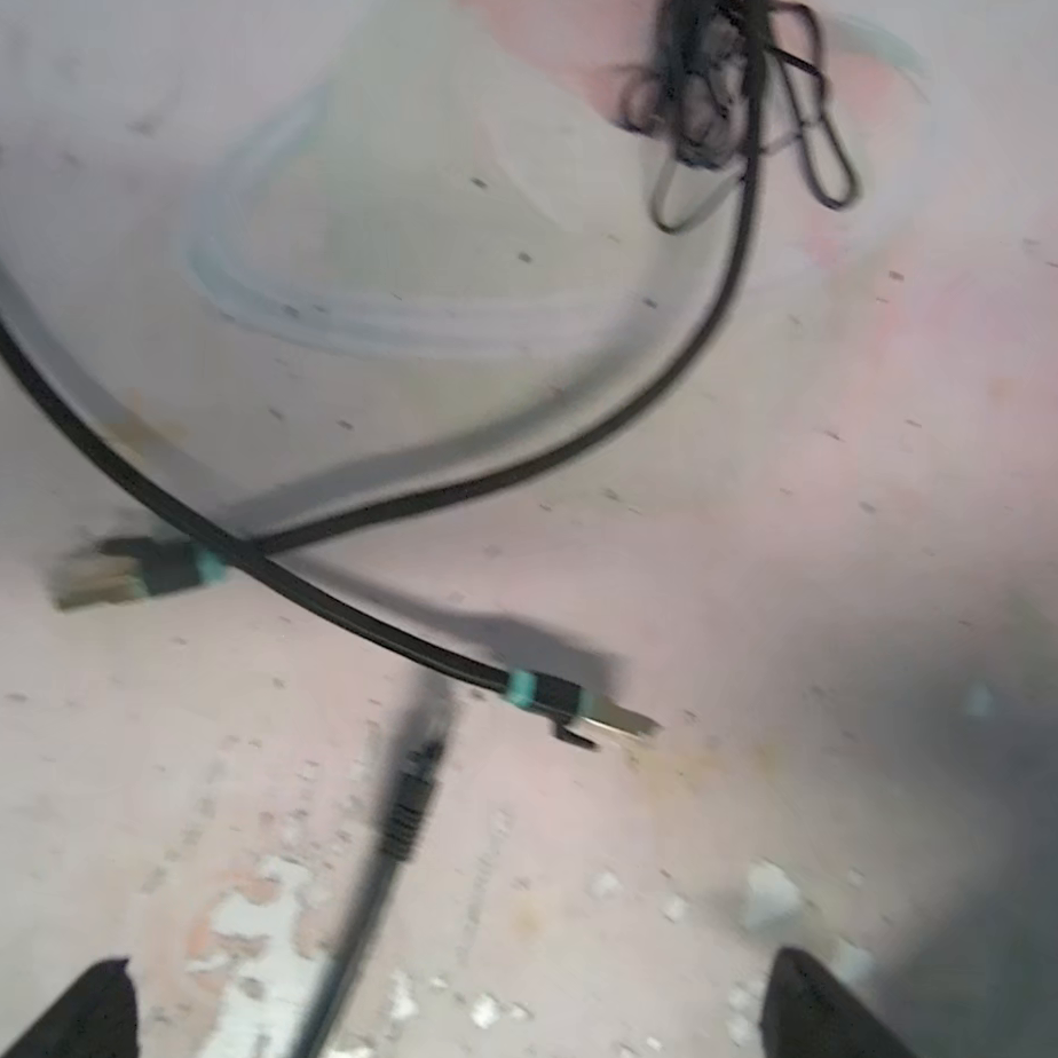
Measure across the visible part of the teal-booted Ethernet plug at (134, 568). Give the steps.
Actual size ≈ 4.7 cm
Endpoints: (51, 579), (219, 557)
Size in the image = √((219 - 51)² + (579 - 557)²) = 169 px
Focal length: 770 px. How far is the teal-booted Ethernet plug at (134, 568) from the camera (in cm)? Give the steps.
Distance from the camera = focal length × actual size / size in the image = 770 × 4.7 / 169 = 21.4 cm
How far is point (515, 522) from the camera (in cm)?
23.7
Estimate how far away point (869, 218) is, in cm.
27.5
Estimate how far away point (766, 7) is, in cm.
26.4
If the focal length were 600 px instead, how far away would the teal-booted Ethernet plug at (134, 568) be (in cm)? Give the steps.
Distance from the camera = focal length × actual size / size in the image = 600 × 4.7 / 169 = 16.7 cm
